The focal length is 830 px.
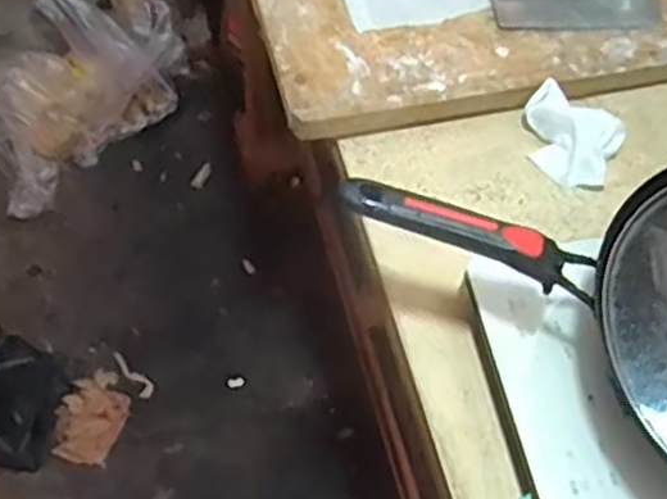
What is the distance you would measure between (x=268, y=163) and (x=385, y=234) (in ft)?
3.206

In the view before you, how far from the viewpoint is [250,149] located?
171.2cm

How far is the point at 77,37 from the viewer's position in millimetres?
1750

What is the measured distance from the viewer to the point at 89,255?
1597 millimetres

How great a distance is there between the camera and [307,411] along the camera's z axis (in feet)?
4.804

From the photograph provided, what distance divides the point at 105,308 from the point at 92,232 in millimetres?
159

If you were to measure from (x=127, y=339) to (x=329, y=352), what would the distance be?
0.369m

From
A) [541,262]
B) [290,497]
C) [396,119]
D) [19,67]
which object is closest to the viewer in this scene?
[541,262]

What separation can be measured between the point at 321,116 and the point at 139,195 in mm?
979

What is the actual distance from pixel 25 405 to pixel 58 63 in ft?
2.199

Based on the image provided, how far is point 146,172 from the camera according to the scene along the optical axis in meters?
1.715

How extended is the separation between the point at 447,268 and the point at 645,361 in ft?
0.729

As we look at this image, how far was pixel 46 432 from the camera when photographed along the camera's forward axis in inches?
55.25

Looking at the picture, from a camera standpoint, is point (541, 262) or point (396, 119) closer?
point (541, 262)

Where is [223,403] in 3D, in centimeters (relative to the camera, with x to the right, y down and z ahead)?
(-19.5, 27.5, 148.3)

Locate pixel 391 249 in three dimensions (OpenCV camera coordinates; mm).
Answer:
(53, 0, 747)

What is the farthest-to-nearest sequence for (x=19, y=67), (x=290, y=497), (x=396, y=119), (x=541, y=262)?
(x=19, y=67), (x=290, y=497), (x=396, y=119), (x=541, y=262)

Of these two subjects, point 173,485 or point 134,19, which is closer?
point 173,485

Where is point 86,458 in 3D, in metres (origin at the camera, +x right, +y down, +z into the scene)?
(-0.415, 0.352, 1.411)

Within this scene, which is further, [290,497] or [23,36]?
[23,36]

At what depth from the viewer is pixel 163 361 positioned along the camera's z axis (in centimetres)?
151.2

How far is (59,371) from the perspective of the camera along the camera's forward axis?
4.676 feet

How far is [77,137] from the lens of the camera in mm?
1668
